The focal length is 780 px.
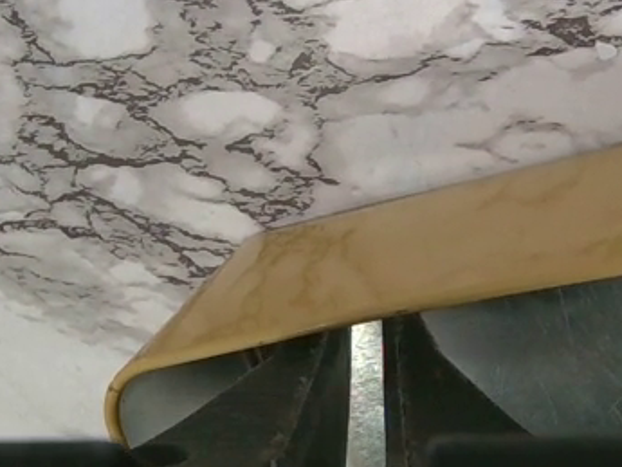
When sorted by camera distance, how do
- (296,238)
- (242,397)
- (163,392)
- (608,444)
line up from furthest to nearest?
(296,238) > (163,392) > (242,397) > (608,444)

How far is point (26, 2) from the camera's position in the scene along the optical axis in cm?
16.1

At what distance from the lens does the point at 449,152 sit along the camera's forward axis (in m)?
0.14

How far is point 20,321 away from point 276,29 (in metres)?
0.10

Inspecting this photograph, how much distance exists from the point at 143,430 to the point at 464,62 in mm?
82

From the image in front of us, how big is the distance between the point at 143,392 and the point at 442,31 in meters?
0.08

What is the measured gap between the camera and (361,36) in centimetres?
14.2

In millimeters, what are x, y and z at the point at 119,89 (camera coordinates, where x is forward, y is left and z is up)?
(162, 38, 29)

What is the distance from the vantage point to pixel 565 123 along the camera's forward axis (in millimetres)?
136

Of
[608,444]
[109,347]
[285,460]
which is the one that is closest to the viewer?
[608,444]

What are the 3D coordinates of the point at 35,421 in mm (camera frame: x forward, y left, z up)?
(204, 67, -46)

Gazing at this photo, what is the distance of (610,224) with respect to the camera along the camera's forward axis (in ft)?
0.33

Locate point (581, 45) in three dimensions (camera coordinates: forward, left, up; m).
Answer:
(0.130, -0.047, 0.033)

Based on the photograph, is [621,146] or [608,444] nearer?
[608,444]

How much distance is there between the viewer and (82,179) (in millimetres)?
173

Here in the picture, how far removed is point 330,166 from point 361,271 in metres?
0.04

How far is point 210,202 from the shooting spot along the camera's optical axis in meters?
0.17

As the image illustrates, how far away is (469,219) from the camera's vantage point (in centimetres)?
12.4

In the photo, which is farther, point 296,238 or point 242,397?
point 296,238

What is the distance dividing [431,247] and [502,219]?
12 millimetres

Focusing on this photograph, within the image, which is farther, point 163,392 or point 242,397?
point 163,392

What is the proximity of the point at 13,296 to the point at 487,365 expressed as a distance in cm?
11.1

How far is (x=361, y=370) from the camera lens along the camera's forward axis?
0.16 meters
